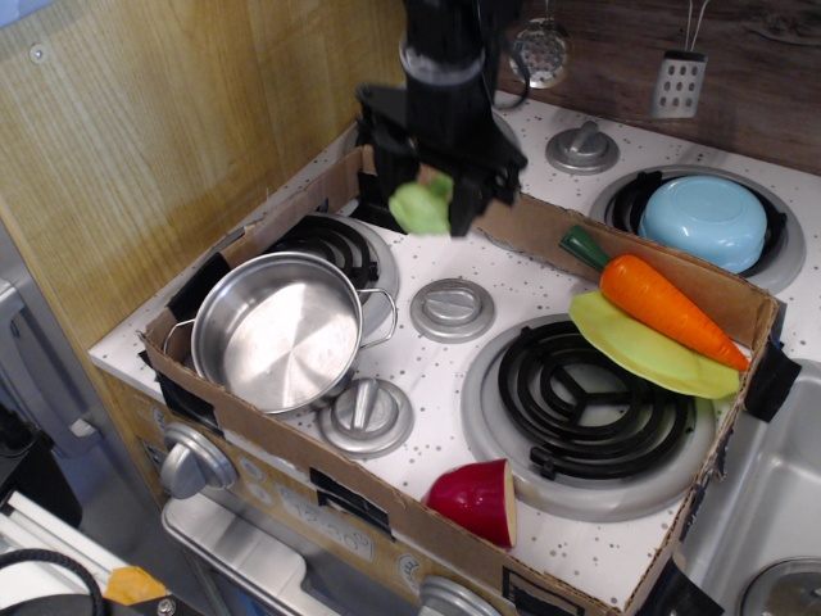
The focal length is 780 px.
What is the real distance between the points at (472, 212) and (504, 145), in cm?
4.1
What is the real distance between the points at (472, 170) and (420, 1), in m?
0.094
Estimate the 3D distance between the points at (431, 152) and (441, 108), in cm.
4.2
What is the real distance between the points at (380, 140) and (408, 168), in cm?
3.7
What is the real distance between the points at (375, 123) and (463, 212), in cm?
7.0
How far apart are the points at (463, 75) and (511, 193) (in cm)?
7.1
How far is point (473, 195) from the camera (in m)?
0.405
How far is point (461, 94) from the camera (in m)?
0.374
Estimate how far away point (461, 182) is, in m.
0.405
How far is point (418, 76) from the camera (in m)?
0.359
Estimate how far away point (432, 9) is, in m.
0.338
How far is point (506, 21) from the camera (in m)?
0.356
